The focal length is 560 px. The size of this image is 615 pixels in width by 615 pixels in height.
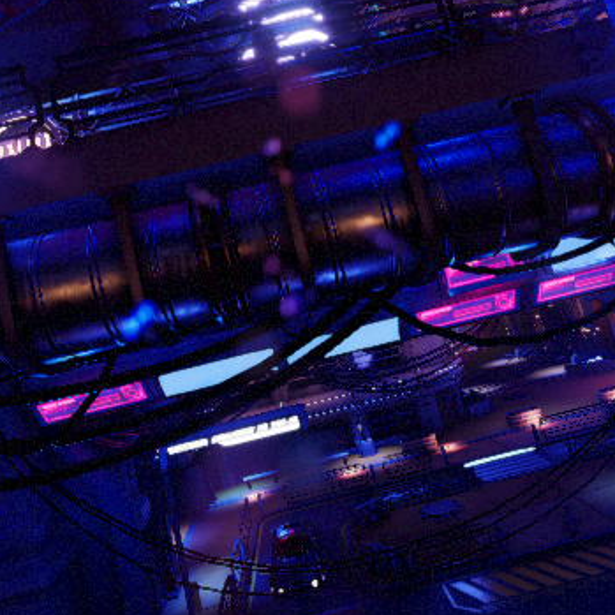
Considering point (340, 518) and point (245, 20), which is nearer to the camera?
point (245, 20)

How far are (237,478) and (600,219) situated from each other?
38578 mm

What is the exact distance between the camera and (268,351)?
73.4 ft

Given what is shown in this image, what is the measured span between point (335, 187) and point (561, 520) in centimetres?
2269

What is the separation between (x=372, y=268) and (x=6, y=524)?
19.9 meters

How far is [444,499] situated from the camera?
30.1 meters

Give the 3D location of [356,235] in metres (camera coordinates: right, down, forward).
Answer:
(0.58, -0.91, 6.77)

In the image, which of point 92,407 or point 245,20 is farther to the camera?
point 92,407

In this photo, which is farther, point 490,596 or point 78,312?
point 490,596

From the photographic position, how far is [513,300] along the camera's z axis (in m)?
23.1

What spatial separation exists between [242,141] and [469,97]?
2.76 metres

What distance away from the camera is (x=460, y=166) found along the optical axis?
6.83 metres

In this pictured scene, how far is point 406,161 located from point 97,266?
12.8 feet

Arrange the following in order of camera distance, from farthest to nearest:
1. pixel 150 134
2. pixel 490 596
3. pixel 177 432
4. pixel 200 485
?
pixel 200 485 → pixel 490 596 → pixel 177 432 → pixel 150 134

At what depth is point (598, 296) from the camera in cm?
2795

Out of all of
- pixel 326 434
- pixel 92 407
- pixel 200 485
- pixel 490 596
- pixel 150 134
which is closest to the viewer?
pixel 150 134

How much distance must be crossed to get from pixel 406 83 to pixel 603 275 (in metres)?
19.7

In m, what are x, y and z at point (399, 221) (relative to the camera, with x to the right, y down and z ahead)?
(1.09, -1.09, 6.78)

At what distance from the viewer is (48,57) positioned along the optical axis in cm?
4453

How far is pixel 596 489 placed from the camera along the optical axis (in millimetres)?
27606

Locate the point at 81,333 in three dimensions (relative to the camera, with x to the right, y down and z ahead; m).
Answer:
(-2.75, 0.27, 6.86)

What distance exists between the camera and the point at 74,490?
23618 mm

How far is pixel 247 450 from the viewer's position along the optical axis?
2061cm
